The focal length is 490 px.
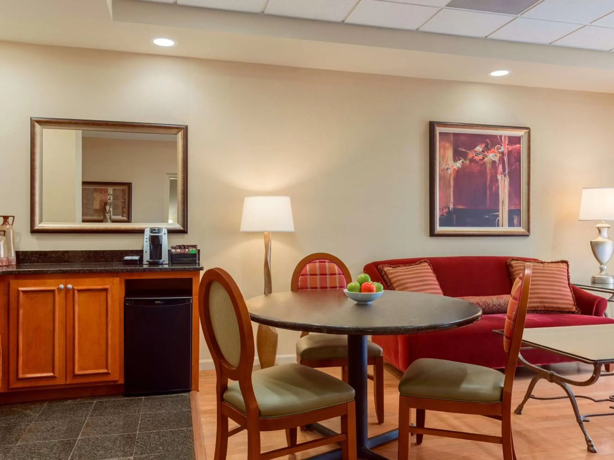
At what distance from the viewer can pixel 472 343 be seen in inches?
134

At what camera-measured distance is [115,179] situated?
12.0 feet

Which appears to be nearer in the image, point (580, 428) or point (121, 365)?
point (580, 428)

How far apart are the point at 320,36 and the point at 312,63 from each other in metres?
0.47

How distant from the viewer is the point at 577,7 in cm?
325

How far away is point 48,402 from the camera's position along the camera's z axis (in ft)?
10.1

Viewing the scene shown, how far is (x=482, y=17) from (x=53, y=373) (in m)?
3.72

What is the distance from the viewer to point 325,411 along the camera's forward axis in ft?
6.33

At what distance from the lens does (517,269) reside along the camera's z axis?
13.6 feet

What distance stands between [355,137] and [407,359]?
1.90m

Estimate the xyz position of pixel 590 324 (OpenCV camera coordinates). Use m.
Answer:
(2.06, 0.69, 3.54)

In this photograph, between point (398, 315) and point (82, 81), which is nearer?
point (398, 315)

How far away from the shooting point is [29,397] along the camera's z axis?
310 cm

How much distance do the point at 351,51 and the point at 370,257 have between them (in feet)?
5.55

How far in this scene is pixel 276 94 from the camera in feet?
13.1

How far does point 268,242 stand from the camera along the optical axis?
3.70m

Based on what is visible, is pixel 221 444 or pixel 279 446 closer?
pixel 221 444

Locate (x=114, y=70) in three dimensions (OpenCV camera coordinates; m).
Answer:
(-1.46, -1.21, 3.66)

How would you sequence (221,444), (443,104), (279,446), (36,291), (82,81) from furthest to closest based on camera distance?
1. (443,104)
2. (82,81)
3. (36,291)
4. (279,446)
5. (221,444)

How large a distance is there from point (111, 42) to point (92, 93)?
1.33 feet

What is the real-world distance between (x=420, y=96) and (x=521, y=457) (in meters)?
3.01

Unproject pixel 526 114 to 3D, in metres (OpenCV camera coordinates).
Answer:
(2.06, -1.09, 4.58)

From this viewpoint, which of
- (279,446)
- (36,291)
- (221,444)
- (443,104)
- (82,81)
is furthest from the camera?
(443,104)
